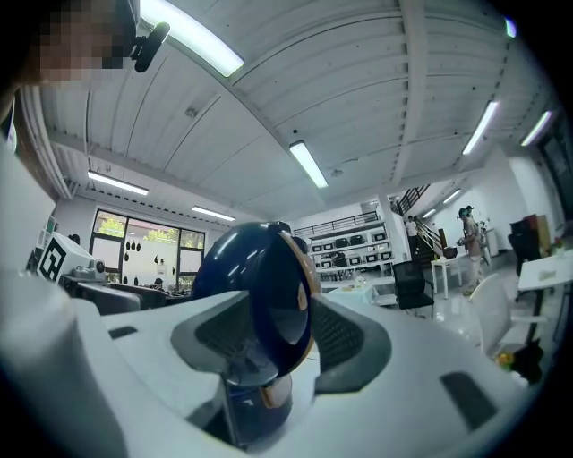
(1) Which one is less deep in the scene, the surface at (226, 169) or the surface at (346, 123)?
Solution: the surface at (346, 123)
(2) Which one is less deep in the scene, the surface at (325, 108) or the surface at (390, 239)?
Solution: the surface at (325, 108)
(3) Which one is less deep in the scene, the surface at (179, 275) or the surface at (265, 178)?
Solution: the surface at (265, 178)
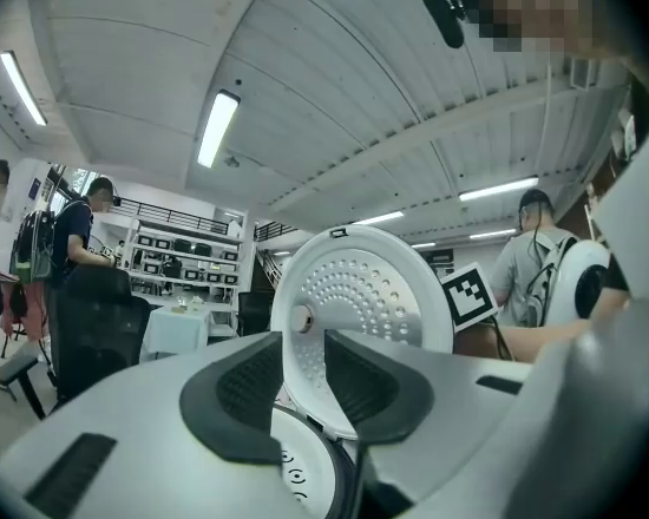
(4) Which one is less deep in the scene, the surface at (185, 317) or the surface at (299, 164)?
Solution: the surface at (185, 317)
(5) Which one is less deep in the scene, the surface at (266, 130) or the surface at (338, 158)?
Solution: the surface at (266, 130)
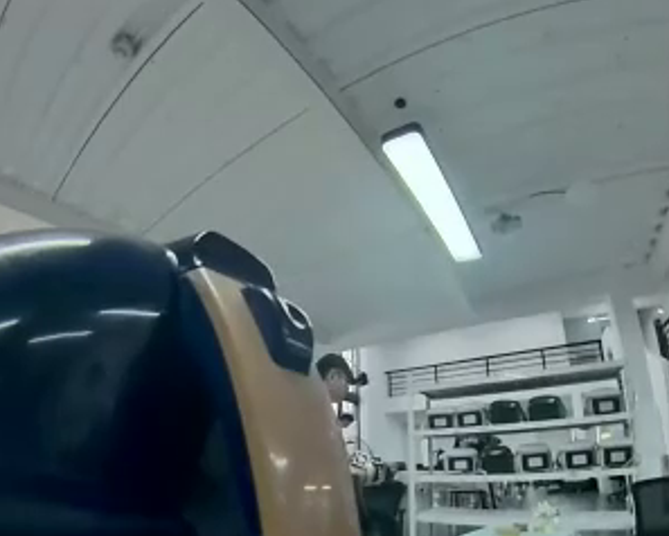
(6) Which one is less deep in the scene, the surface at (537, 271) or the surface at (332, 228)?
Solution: the surface at (332, 228)
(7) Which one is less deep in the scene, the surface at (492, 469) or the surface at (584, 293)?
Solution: the surface at (492, 469)
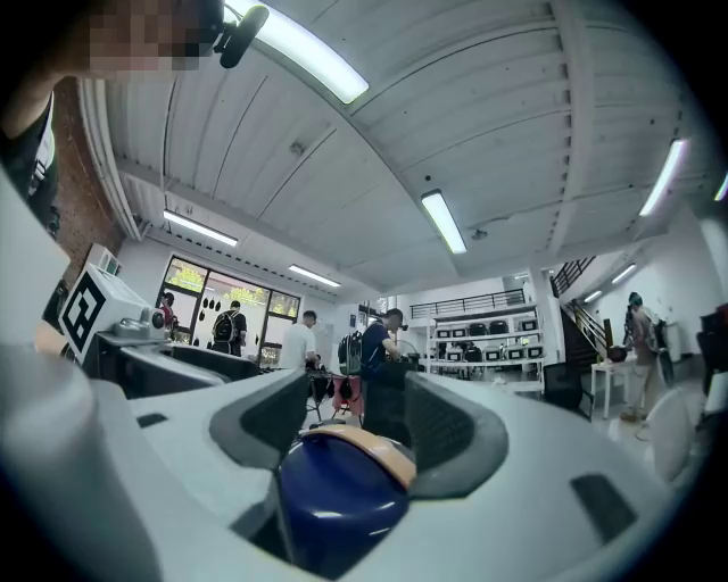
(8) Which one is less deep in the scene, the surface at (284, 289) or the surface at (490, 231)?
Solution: the surface at (490, 231)
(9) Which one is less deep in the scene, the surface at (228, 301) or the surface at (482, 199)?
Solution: the surface at (482, 199)
